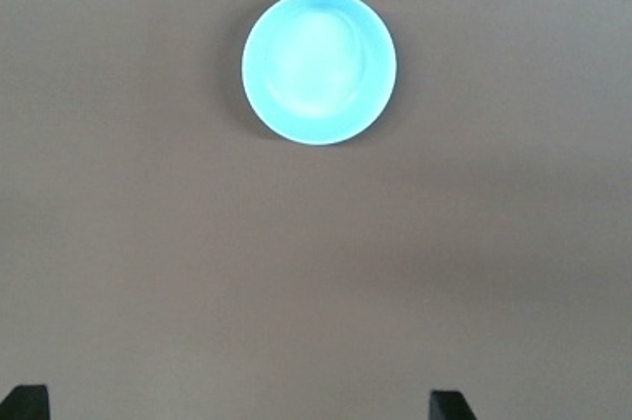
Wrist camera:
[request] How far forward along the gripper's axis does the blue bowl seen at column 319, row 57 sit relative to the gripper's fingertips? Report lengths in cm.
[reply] Estimated 38.5 centimeters.
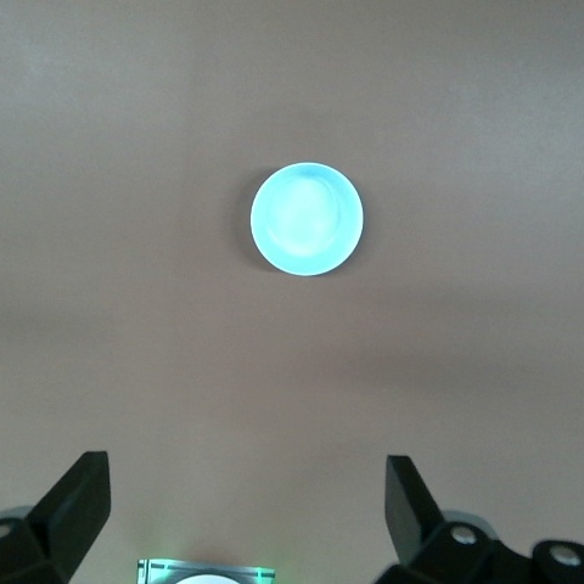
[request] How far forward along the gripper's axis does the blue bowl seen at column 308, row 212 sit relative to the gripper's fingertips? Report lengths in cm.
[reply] Estimated 38.5 centimeters.
